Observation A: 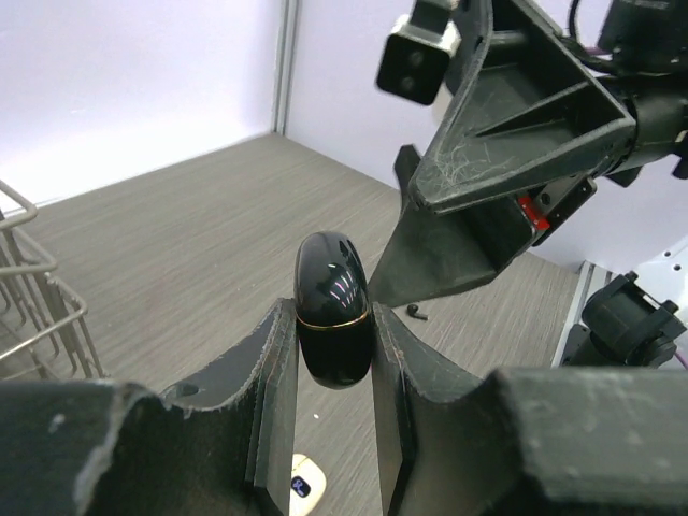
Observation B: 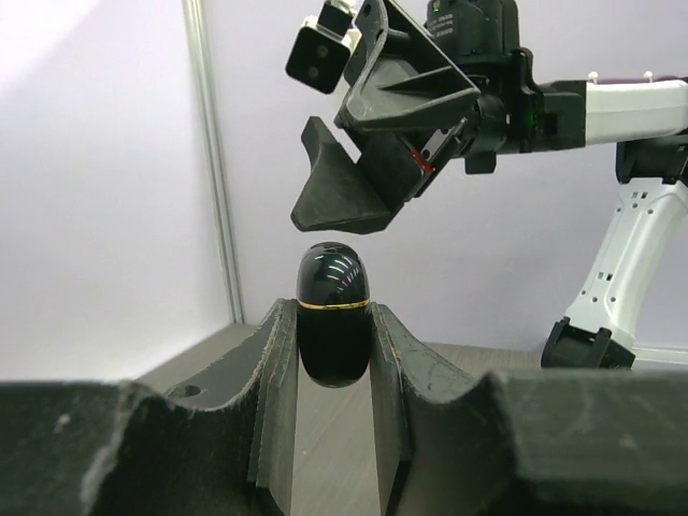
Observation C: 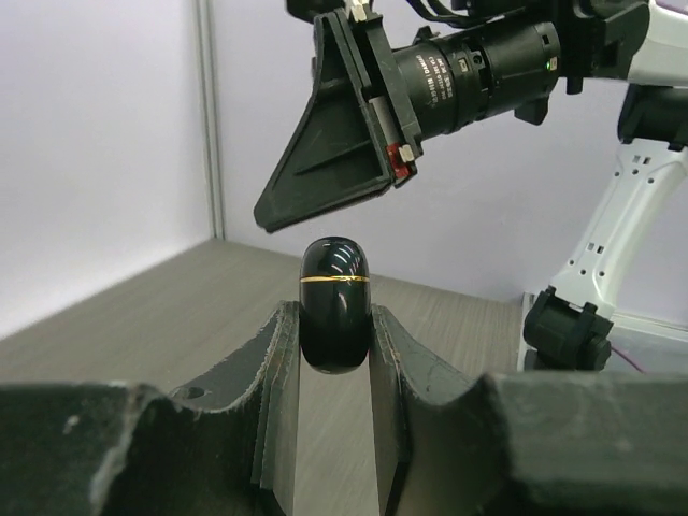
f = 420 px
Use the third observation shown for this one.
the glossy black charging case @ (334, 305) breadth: 22 millimeters
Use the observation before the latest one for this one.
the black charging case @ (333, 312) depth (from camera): 118 millimeters
